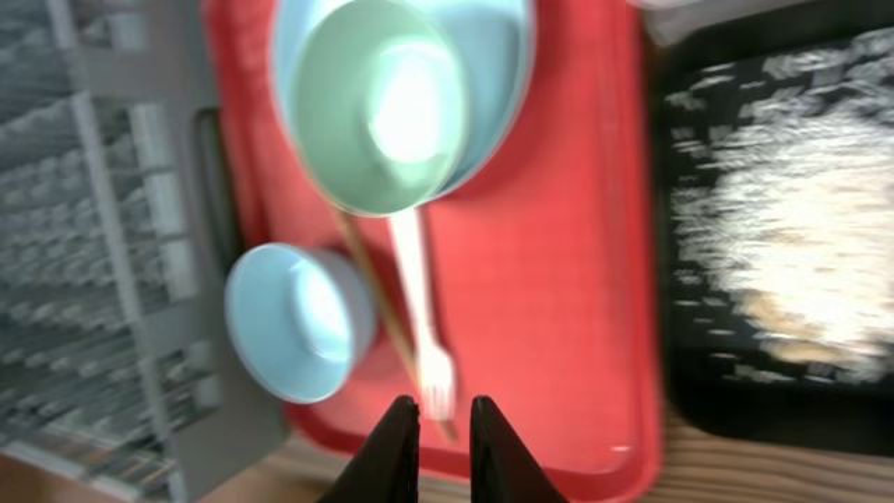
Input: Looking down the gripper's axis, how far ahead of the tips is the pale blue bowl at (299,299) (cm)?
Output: 25.3
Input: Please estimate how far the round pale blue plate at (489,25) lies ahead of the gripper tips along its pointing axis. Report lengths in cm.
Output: 21.2
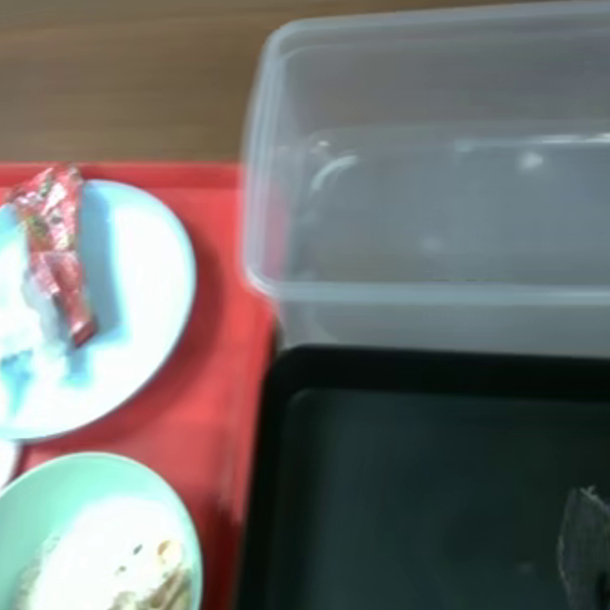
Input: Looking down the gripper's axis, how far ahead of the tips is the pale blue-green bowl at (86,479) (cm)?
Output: 16.2
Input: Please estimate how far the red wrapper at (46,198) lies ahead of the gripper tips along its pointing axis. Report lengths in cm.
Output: 32.4
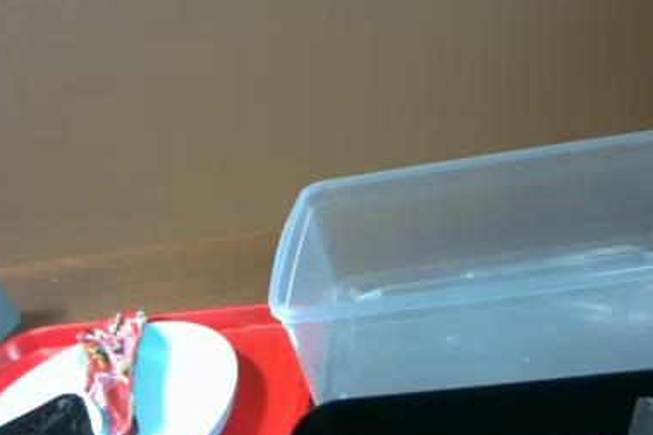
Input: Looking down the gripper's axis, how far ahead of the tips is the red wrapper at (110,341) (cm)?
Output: 27.6
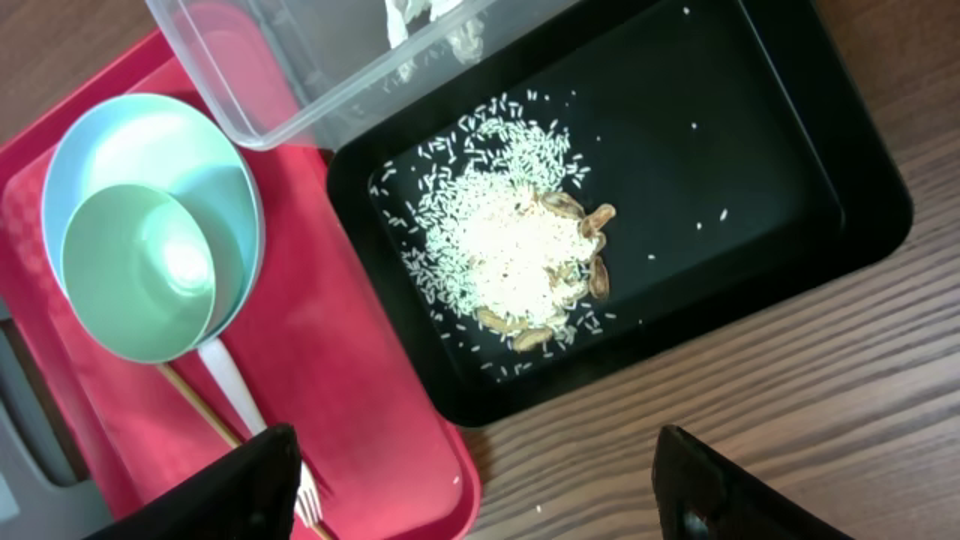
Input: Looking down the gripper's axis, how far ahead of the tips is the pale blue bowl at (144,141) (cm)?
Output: 28.4
